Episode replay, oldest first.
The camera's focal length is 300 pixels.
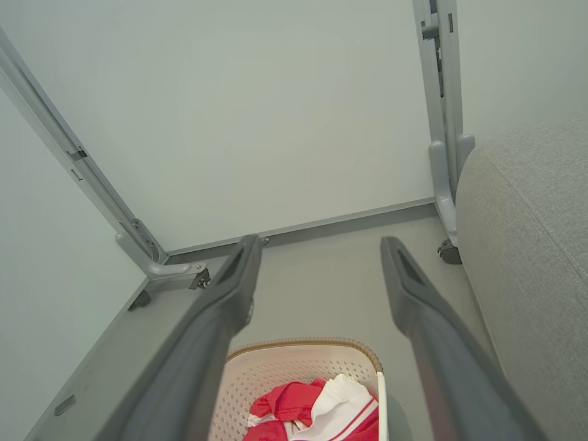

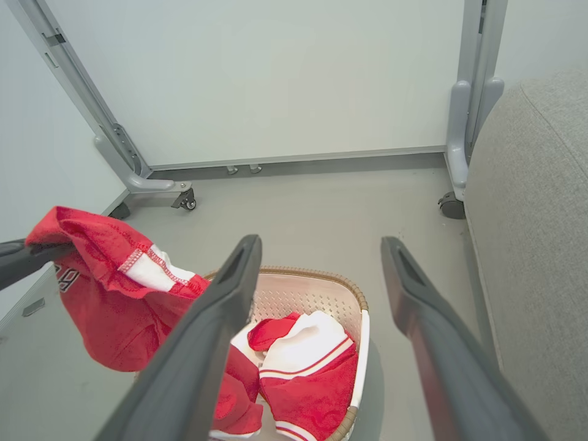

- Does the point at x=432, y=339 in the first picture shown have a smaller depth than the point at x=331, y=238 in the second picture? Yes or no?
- Yes.
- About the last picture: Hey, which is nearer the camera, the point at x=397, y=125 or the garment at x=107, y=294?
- The garment at x=107, y=294.
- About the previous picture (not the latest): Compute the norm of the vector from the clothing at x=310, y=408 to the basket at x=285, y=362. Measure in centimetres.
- 8 centimetres.
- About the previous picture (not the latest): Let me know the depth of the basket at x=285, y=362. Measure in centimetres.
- 53 centimetres.
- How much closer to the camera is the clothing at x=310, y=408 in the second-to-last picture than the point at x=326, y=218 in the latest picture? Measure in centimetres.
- 27 centimetres.
